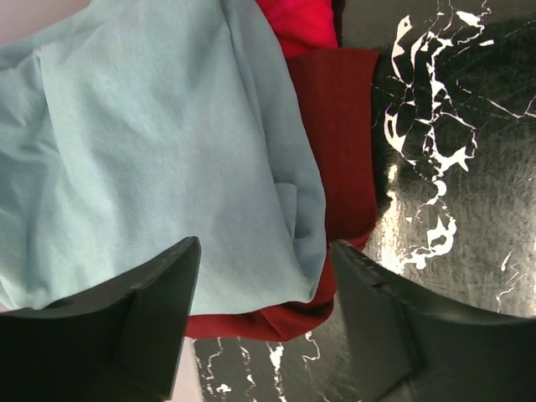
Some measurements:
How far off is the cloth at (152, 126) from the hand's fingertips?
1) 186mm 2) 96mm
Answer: 2
